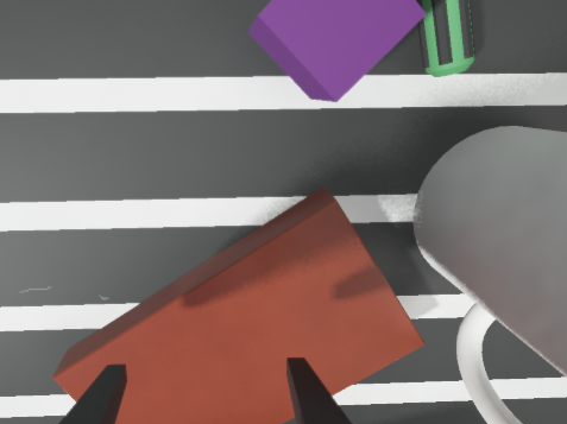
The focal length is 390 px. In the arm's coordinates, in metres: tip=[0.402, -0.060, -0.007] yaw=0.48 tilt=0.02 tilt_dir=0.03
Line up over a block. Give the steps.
Block: pixel (336, 16)
Going straight down, the gripper lands at: (207, 321)
Error right in the picture ≈ 0.050 m
Error up in the picture ≈ 0.125 m
Picture right, in the arm's axes = (cos(yaw), sin(yaw)) = (cos(0.48), sin(0.48)) = (0.887, 0.462)
Picture up, in the arm's axes = (-sin(yaw), cos(yaw)) = (-0.462, 0.887)
Move = error right × picture right + error up × picture up = 0.050 × (0.887, 0.462) + 0.125 × (-0.462, 0.887) = (-0.013, 0.134) m
New position = tip + move = (0.402, -0.060) + (-0.013, 0.134) = (0.389, 0.074) m
Distance to move = √((-0.013)² + 0.134²) = 0.135 m
Lined up to begin with (within 0.02 m)? 0.135 ≥ 0.02, so no
